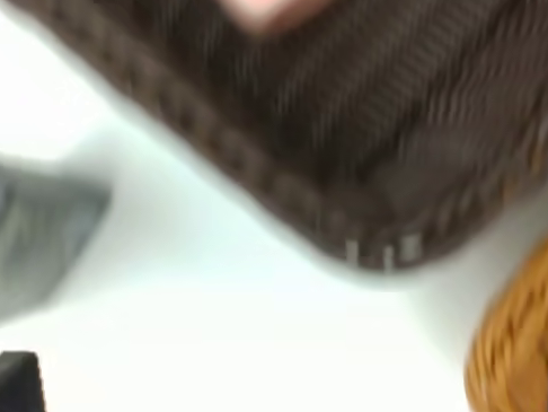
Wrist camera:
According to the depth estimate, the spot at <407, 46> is 29.8 centimeters from the camera.
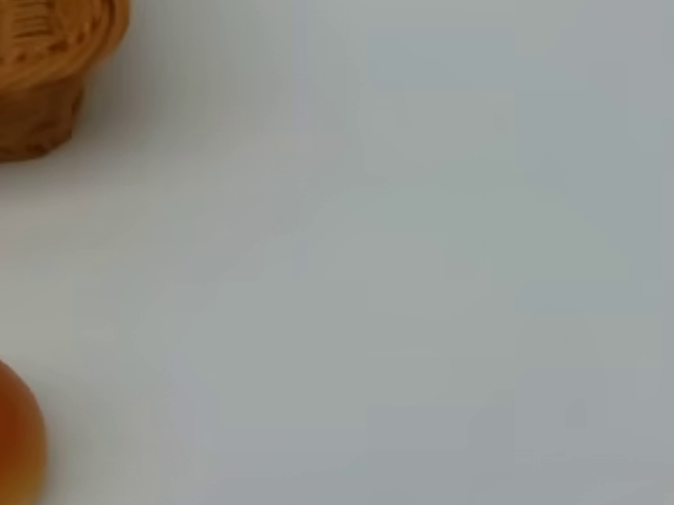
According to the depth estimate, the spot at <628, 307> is 49.4 centimeters from the camera.
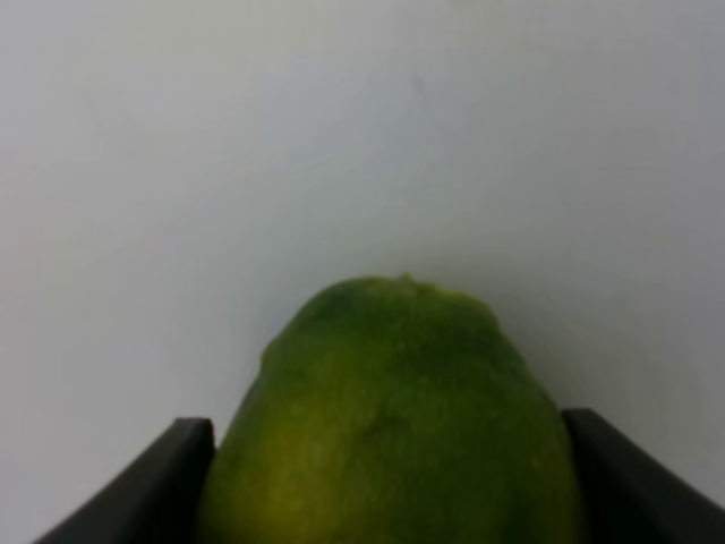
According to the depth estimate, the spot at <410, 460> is 8.6 centimeters from the camera.
